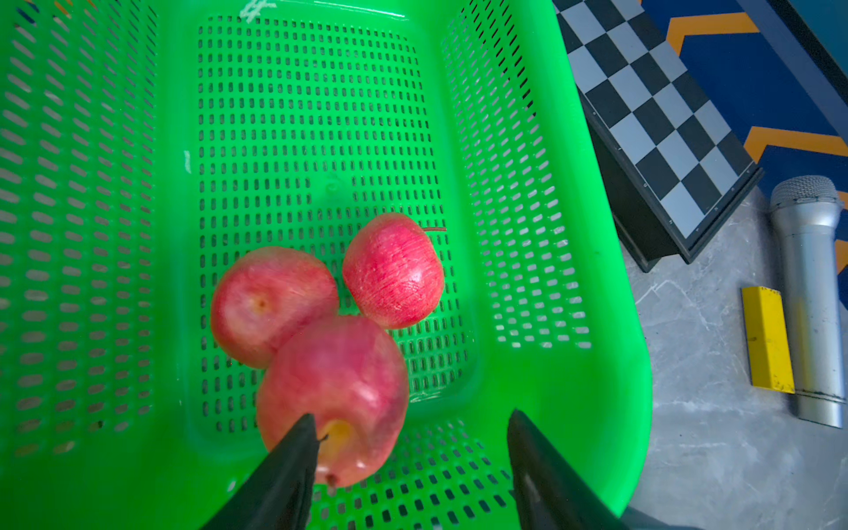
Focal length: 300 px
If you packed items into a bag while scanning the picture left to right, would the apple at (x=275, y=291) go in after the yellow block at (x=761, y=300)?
no
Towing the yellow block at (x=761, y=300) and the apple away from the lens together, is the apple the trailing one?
yes
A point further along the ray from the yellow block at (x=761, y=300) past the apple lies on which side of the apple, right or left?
left
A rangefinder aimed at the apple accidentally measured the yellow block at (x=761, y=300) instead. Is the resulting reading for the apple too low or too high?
too high
